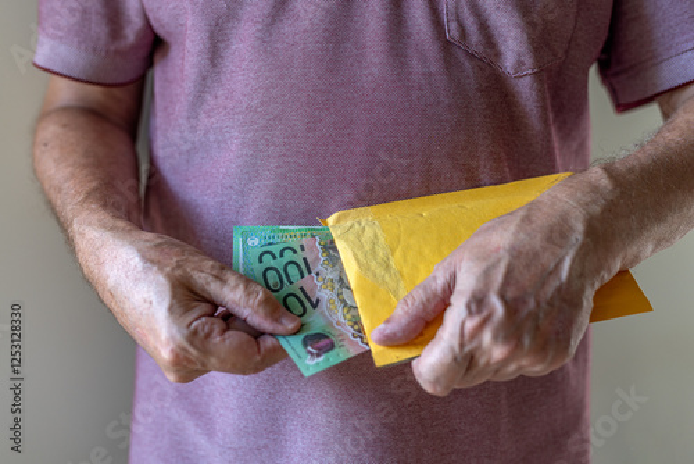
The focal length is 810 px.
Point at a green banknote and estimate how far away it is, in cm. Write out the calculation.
Location: (304, 291)
Edges: (265, 228), (346, 359)
Apparent span = sqrt((346 - 265)**2 + (359 - 228)**2) = 154 px
Physical span ~ 9.5 cm
Distance = focal length * physical span / apparent span = 810 * 9.5 / 154 = 50.0 cm
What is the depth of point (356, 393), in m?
0.534
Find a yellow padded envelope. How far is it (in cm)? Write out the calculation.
Location: (432, 238)
Edges: (340, 252), (632, 277)
Apparent span = sqrt((632 - 340)**2 + (277 - 252)**2) = 293 px
Physical span ~ 17.9 cm
Distance = focal length * physical span / apparent span = 810 * 17.9 / 293 = 49.5 cm
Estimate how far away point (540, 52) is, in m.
0.550
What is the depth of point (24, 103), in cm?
68.4
